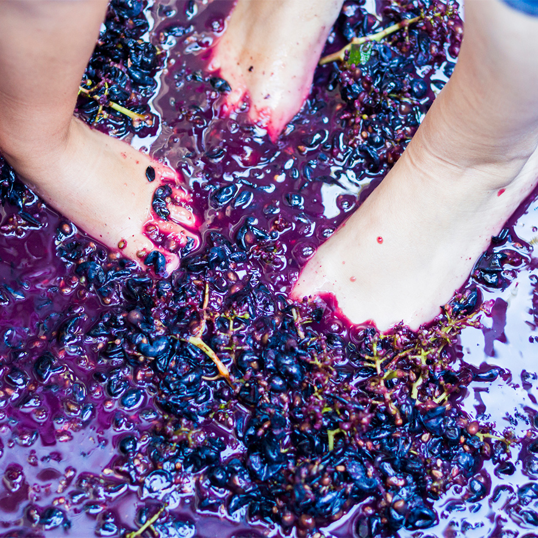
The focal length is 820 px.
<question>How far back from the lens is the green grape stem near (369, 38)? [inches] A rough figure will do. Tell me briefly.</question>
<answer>In camera coordinates, the green grape stem near (369, 38) has a depth of 28 inches.</answer>
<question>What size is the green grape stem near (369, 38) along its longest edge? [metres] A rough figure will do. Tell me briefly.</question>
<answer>The length of the green grape stem near (369, 38) is about 0.10 metres.</answer>
